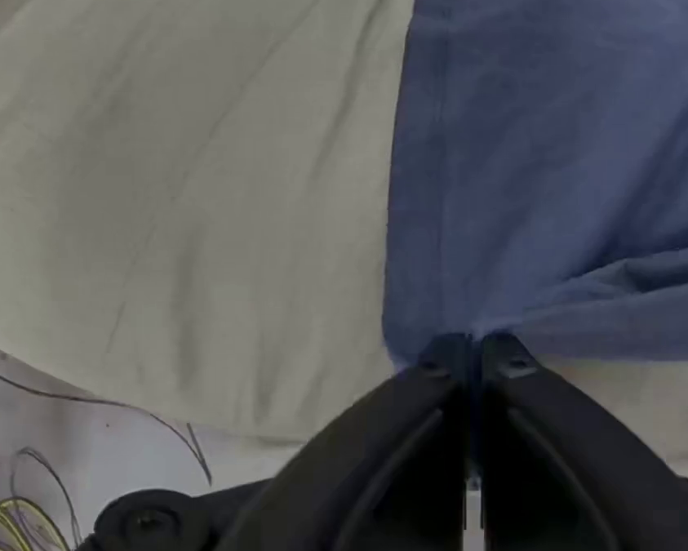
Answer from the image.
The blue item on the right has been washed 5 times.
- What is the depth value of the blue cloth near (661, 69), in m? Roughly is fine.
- 0.17m.
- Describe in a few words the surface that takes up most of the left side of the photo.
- Wrinkled beige fabric
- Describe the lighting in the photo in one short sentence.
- The lighting is dim and muted.
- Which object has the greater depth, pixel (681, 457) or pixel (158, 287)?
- Pixel (158, 287).
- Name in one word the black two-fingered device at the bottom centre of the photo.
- Gripper
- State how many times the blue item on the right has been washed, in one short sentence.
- It has been washed 5 times.
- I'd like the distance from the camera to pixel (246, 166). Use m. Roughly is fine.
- 0.19m.
